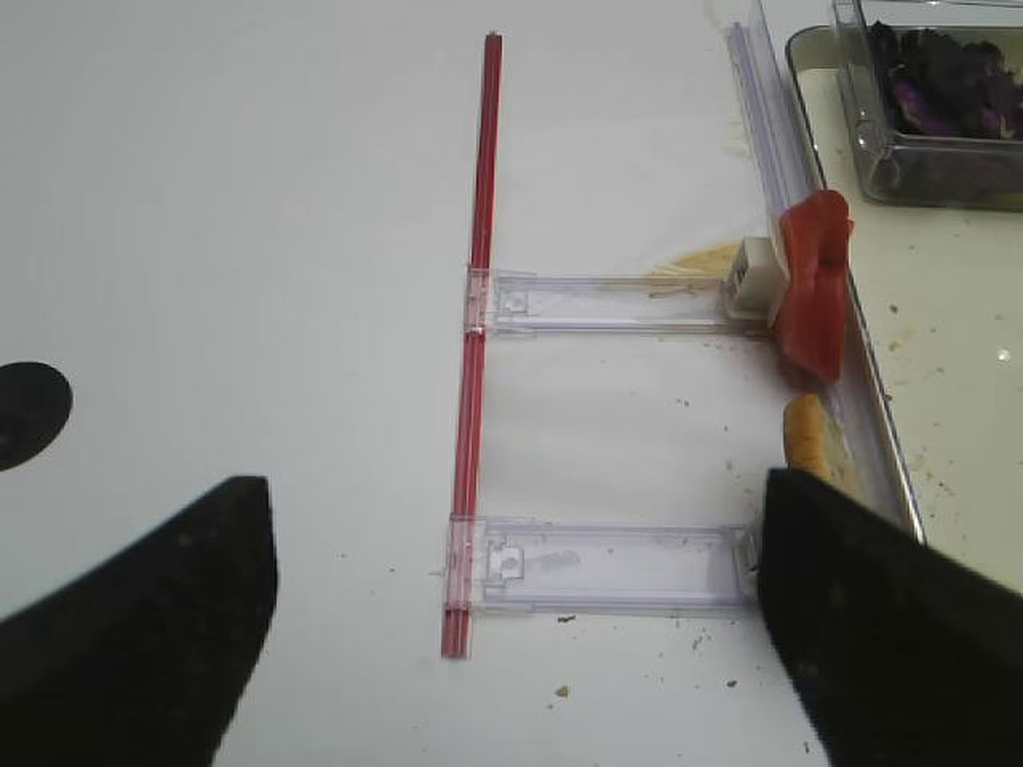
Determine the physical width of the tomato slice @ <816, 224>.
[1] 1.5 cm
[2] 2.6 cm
[2] 2.6 cm
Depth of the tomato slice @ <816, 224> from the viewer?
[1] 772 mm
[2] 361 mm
[2] 361 mm
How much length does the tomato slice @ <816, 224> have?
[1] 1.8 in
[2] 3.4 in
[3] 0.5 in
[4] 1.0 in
[2] 3.4 in
